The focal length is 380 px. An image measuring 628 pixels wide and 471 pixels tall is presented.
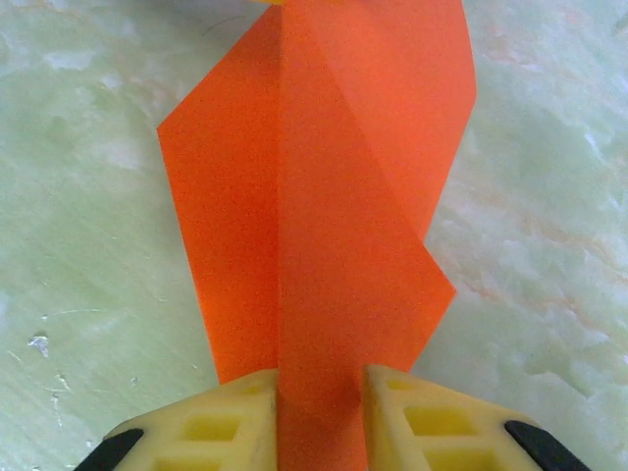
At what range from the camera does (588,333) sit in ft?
0.498

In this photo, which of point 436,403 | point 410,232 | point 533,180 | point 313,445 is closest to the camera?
point 436,403

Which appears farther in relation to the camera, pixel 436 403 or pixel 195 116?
pixel 195 116

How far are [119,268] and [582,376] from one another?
16.7 cm

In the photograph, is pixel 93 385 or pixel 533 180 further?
pixel 533 180

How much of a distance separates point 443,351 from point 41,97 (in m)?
0.154

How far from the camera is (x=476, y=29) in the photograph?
0.647ft

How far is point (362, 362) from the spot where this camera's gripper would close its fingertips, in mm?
21

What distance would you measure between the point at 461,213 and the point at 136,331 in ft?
0.404

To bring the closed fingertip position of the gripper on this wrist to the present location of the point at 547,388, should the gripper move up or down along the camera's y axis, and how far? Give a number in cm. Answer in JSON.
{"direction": "down", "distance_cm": 1.9}

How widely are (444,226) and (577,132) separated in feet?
0.352

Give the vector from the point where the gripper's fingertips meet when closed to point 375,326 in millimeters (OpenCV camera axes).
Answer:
(16, -9, 25)

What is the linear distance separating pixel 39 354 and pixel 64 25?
0.109 metres

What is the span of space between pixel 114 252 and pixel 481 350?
12.5 cm

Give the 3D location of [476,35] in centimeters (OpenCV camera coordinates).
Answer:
(8.3, -10.4, 19.6)

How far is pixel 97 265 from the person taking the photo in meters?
0.108

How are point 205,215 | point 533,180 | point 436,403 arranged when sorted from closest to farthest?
1. point 436,403
2. point 205,215
3. point 533,180

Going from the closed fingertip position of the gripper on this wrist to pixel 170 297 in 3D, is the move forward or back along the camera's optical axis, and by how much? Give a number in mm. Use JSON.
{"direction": "forward", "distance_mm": 17}

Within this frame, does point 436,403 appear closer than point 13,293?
Yes

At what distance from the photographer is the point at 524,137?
18.0 cm

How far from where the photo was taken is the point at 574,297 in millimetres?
156

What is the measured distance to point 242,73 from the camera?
0.140 m

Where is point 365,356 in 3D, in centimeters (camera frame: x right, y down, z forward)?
(1.4, 3.5, 11.2)

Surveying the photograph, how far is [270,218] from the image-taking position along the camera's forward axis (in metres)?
0.123

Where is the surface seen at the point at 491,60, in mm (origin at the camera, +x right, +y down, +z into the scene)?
(89, -89, 193)

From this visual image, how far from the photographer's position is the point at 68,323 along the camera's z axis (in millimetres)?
101

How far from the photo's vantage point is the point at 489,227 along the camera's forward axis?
155 mm
